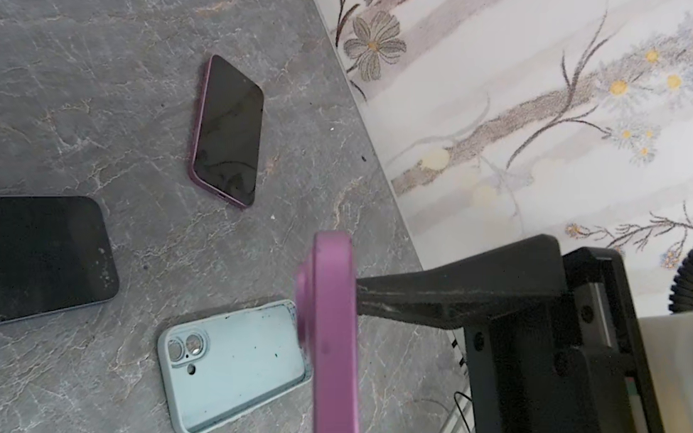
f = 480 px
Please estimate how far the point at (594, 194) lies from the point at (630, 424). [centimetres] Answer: 60.5cm
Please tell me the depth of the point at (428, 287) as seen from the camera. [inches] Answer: 5.9in
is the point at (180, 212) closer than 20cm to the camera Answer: no
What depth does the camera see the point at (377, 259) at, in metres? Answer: 0.627m
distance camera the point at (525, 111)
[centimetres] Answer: 70.4cm
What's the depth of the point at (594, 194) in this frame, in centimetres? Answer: 68.1cm
